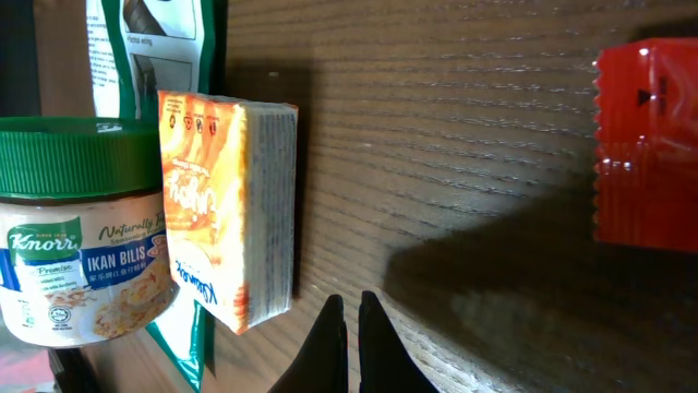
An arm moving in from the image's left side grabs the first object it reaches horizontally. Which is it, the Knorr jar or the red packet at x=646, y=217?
the Knorr jar

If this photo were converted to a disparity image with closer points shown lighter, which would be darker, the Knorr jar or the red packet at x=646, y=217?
the Knorr jar

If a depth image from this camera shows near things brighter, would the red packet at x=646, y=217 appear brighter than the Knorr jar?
yes

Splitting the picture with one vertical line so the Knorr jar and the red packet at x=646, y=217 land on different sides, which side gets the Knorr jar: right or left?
left

